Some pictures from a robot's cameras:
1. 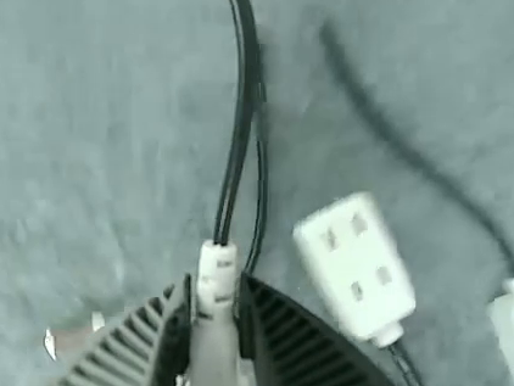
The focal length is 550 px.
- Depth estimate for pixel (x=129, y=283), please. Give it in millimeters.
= 214
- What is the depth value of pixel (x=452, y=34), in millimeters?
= 243
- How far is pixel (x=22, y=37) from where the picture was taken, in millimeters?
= 219
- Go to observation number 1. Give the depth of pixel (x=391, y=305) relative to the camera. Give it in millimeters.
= 206
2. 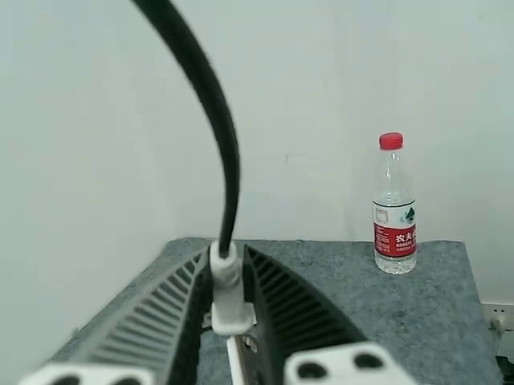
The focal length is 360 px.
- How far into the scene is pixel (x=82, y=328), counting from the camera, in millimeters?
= 619
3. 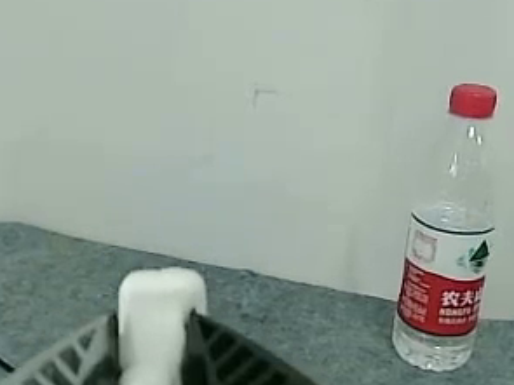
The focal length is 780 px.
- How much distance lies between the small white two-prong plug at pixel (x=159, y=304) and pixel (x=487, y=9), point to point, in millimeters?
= 575
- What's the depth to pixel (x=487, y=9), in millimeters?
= 644
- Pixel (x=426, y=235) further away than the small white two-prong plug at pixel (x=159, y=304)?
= Yes
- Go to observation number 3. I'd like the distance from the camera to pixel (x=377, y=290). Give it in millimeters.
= 754
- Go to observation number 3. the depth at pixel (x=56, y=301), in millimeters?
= 687
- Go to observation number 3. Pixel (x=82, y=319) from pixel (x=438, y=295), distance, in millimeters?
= 292
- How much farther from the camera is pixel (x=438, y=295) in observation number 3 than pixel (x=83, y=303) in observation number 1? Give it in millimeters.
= 383
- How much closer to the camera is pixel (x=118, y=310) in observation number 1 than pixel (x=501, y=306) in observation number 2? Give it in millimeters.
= 527
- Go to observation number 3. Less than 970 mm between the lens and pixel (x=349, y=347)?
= Yes
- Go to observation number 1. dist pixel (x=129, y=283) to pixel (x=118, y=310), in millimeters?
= 11
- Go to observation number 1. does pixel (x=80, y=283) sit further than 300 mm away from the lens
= No
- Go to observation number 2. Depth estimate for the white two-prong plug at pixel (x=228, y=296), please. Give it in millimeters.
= 128
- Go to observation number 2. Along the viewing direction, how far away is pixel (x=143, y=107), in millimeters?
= 741
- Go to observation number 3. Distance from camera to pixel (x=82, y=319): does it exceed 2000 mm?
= No
